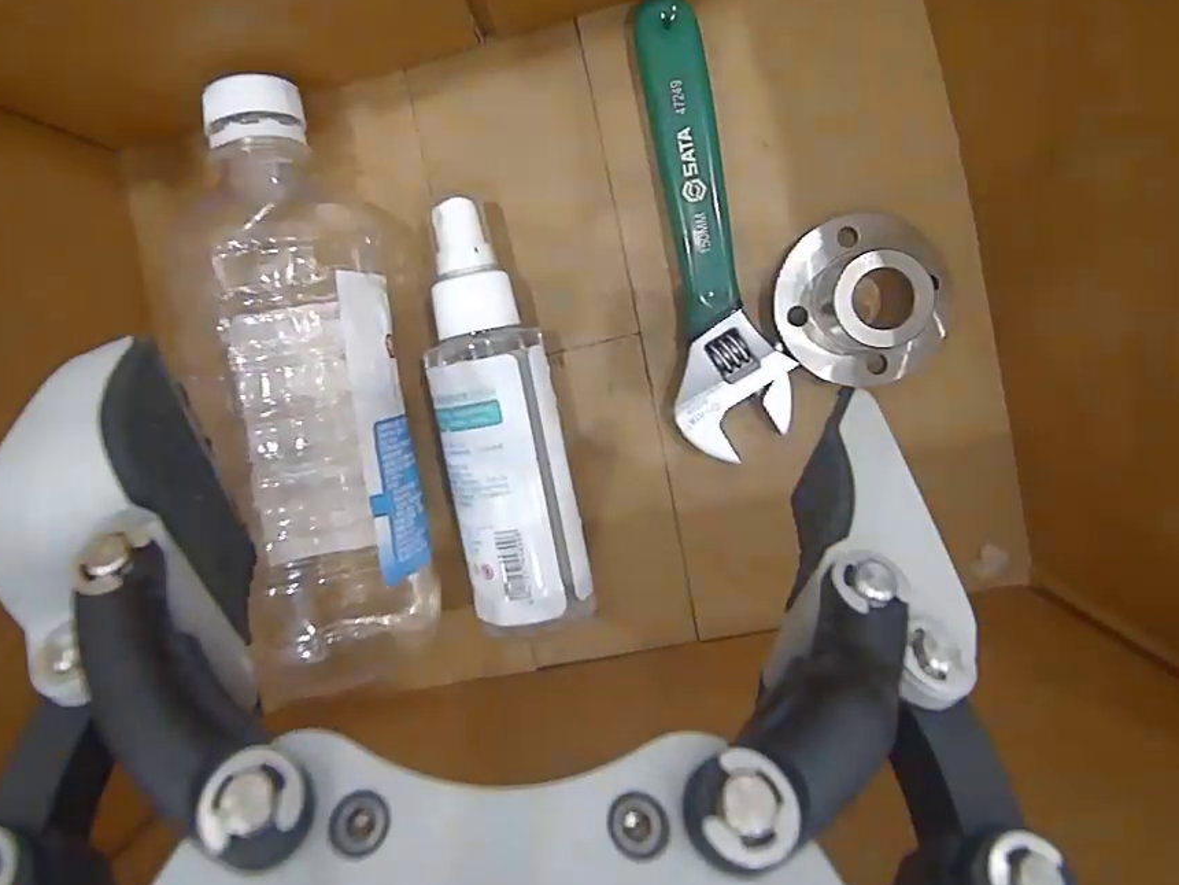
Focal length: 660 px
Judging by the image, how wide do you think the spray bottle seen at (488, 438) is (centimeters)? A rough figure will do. roughly 4 centimeters
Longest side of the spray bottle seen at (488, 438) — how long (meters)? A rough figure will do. roughly 0.14 meters
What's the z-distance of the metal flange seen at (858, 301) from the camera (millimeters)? roughly 217 millimeters
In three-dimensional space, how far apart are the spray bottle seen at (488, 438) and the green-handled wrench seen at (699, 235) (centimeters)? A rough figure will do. roughly 10 centimeters
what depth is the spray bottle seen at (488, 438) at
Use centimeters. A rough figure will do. roughly 20 centimeters
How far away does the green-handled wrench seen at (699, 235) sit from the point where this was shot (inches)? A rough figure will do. roughly 8 inches
